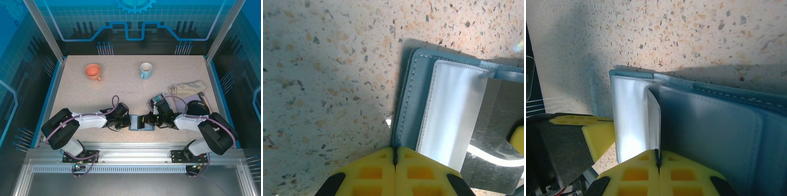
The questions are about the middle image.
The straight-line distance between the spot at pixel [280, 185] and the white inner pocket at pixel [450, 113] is 94 millimetres.
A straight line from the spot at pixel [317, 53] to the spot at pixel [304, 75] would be 10 millimetres long.
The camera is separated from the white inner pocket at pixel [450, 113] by 97 millimetres.
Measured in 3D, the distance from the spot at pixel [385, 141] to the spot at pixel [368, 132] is 13 millimetres.
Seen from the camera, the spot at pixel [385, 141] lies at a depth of 89 millimetres.
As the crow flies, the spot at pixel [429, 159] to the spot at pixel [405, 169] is 14 millimetres.
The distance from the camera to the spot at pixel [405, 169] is 65 millimetres.
